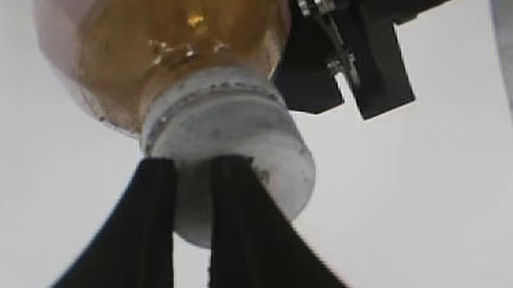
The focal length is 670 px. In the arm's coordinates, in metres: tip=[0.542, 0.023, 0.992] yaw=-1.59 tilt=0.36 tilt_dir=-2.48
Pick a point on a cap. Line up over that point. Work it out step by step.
Cap: at (235, 152)
Going straight down, the gripper lands at: (197, 211)
Offset right in the picture ≈ 0.008 m
Offset up in the picture ≈ 0.013 m
Picture right, in the arm's axes = (cos(yaw), sin(yaw)) = (cos(-1.59), sin(-1.59)) = (-0.019, -1.000)
Picture up, in the arm's axes = (-sin(yaw), cos(yaw)) = (1.000, -0.019)
Move = offset right × picture right + offset up × picture up = 0.008 × (-0.019, -1.000) + 0.013 × (1.000, -0.019) = (0.013, -0.008) m
Goal = tip + move = (0.542, 0.023) + (0.013, -0.008) = (0.555, 0.015) m
Distance to move = √(0.013² + (-0.008)²) = 0.015 m
Lined up before the move (within 0.02 m)? 0.015 < 0.02, so yes
